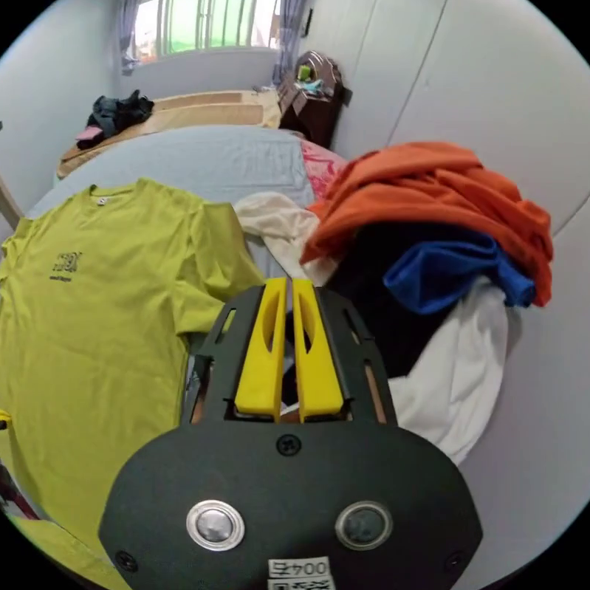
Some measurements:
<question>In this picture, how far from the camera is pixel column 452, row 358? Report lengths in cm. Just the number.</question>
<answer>13.2</answer>
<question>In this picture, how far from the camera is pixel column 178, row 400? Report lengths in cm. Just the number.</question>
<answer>21.1</answer>
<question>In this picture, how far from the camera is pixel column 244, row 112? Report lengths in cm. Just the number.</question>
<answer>129.5</answer>
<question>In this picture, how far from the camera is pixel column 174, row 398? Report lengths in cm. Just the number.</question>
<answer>21.2</answer>
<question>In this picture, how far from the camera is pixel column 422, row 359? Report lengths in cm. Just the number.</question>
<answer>14.1</answer>
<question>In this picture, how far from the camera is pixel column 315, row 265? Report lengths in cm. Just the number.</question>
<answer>27.6</answer>
